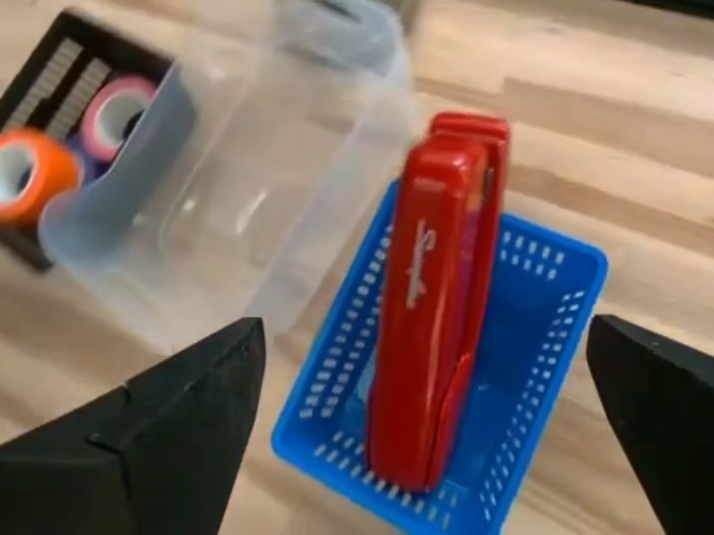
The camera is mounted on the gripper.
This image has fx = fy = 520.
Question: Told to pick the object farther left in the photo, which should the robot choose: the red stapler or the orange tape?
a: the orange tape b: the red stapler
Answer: a

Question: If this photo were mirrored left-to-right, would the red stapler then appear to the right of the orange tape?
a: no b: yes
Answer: a

